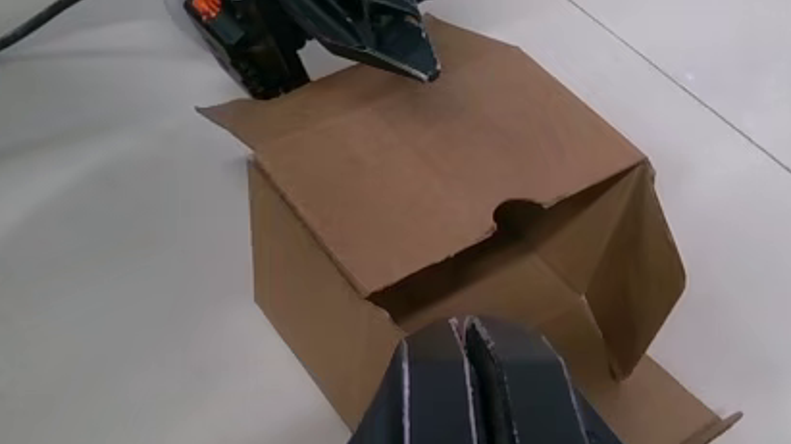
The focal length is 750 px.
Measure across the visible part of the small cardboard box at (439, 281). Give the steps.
True size ~ 12.7 cm
Edges: (280, 333), (661, 211)
Size in pixels = sqrt((661 - 280)**2 + (333 - 211)**2) = 400 px
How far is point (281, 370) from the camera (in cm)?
25.9
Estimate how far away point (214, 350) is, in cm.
26.2
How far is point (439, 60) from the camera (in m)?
0.235
